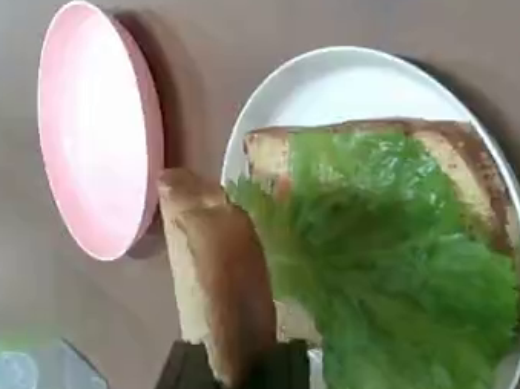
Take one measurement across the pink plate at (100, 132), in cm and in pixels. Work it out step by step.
Physical span: about 19.1 cm
Edge pixels: (101, 9), (101, 259)
Span in pixels = 259 - 9 = 250 px
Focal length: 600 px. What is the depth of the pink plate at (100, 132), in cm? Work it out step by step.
Depth = focal length * physical span / span in pixels = 600 * 19.1 / 250 = 45.8 cm
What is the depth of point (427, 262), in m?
0.216
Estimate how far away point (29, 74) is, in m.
0.613
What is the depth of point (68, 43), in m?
0.483
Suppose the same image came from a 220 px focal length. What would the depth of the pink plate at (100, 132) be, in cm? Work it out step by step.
Depth = focal length * physical span / span in pixels = 220 * 19.1 / 250 = 16.8 cm
